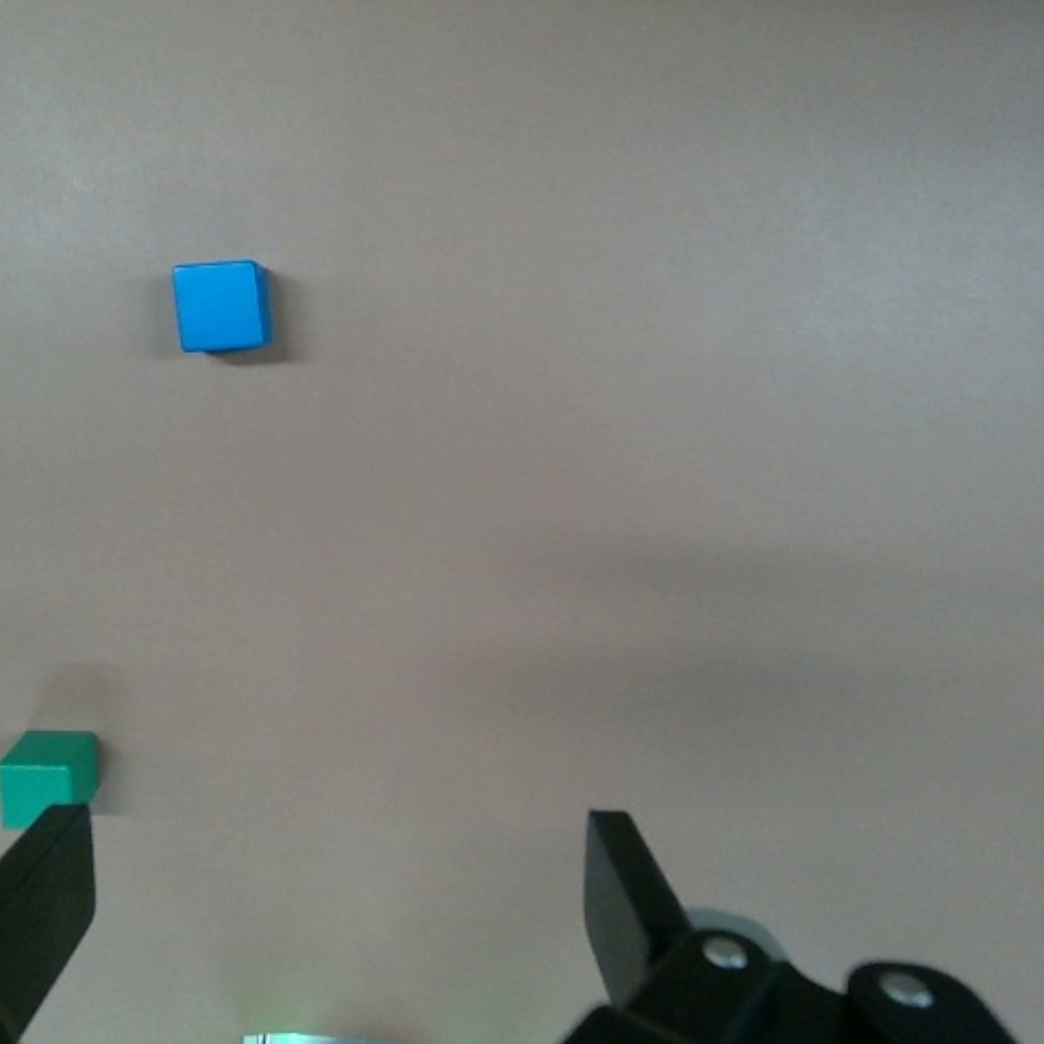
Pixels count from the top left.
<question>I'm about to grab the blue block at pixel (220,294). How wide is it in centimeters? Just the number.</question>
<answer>5.4</answer>
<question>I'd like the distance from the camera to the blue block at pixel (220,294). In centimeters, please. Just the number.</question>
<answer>48.6</answer>
